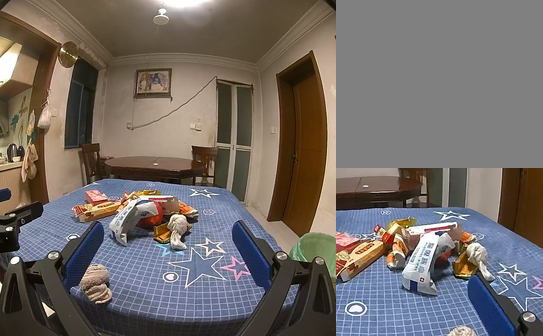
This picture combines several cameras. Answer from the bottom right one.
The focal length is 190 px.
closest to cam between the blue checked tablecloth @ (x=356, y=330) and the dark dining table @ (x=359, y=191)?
the blue checked tablecloth
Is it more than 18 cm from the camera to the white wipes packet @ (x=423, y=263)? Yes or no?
yes
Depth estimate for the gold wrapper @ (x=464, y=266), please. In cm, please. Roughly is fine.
Roughly 40 cm.
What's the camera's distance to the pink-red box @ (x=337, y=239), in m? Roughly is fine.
Roughly 0.42 m.
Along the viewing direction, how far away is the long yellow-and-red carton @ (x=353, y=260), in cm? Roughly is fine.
About 36 cm.
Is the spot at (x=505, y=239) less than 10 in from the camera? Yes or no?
no
